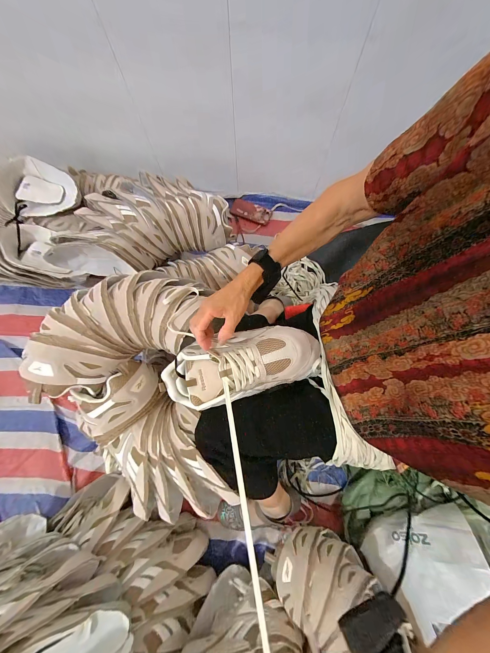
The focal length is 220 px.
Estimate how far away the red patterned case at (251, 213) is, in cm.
87.9
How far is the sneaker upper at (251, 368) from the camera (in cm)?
38.1
